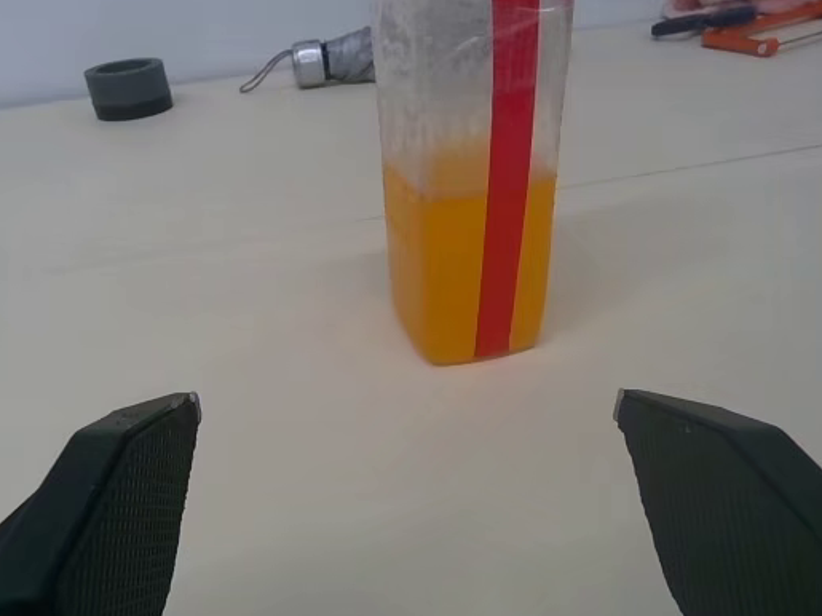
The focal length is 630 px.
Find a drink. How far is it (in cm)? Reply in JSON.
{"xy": [465, 262], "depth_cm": 19.1}
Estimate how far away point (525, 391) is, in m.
0.196
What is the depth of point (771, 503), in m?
0.067
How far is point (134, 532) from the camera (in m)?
0.074
